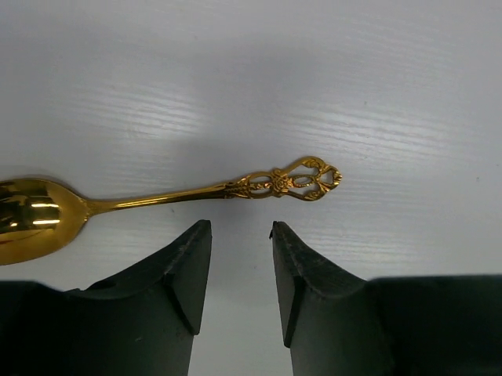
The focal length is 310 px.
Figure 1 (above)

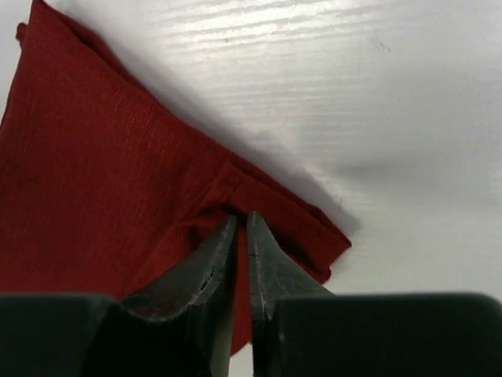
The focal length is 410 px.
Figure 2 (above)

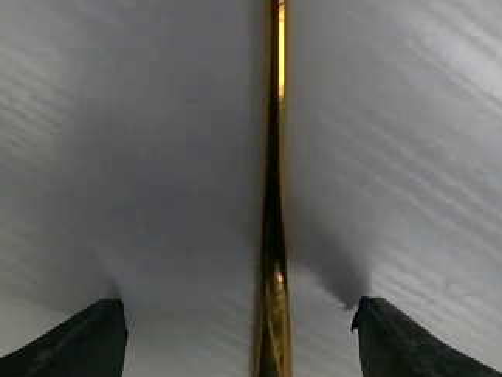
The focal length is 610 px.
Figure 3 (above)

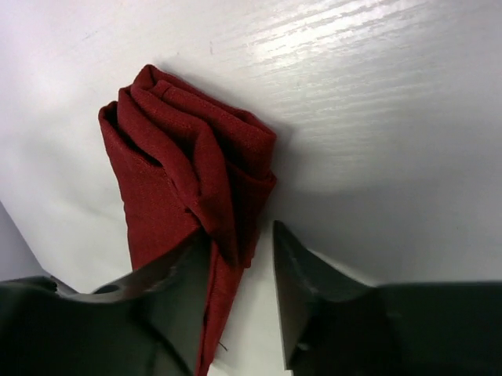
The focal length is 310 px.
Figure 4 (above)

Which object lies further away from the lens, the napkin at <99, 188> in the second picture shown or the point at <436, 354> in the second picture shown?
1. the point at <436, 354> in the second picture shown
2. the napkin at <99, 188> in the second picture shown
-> 2
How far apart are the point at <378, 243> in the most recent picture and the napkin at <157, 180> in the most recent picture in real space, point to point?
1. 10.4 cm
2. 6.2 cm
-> 1
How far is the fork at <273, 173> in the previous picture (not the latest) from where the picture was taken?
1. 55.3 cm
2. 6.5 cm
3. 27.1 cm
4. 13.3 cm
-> 4
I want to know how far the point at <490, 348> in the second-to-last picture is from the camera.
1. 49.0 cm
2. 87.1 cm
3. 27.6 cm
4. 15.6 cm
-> 4
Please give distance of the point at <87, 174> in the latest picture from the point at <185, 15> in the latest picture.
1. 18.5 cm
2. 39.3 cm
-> 1
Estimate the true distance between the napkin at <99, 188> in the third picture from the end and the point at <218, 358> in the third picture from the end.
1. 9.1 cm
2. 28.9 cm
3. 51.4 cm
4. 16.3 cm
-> 4
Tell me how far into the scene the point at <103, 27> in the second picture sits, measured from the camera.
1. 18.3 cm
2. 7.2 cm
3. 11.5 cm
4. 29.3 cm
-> 1
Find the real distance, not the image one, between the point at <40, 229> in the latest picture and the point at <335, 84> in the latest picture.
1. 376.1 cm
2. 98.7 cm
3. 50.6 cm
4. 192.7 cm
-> 3
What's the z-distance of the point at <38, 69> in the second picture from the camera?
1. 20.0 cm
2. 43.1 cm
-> 1
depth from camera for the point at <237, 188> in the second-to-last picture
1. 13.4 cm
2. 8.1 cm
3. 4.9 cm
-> 1
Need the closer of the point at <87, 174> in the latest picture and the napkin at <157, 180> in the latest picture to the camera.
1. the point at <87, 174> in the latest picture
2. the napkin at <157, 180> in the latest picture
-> 2
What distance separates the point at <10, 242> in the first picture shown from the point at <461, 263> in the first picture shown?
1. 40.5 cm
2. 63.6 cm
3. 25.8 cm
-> 3
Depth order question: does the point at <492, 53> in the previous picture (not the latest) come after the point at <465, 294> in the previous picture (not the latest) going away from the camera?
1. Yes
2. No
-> 2
